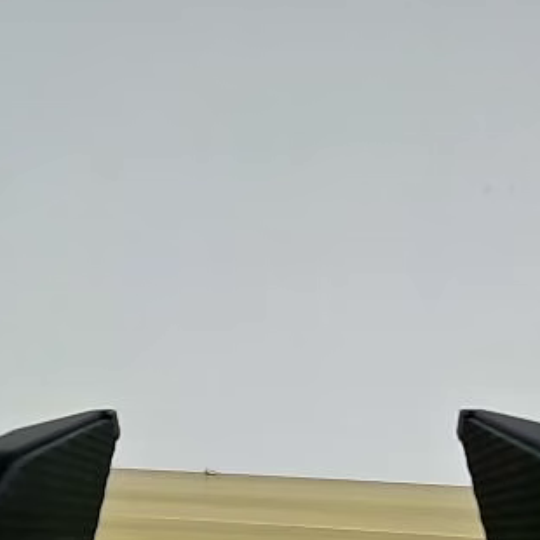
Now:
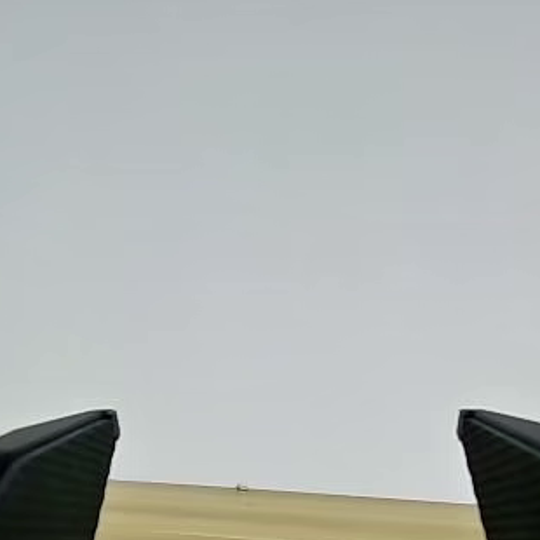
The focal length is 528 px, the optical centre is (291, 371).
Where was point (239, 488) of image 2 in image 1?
[208, 473]
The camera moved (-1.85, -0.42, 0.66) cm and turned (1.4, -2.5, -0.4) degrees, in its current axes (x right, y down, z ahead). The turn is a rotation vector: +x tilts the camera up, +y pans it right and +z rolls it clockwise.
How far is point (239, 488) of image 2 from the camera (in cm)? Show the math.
In image 1: (208, 473)
Lens distortion: small
With the camera's turn undone = (208, 473) rotated by (-1.4, 2.5, 0.4) degrees = (230, 485)
Parallax in x = 230 - 239 = -9 px, too small to triangulate
Depth by eye ≈ 75.1 cm
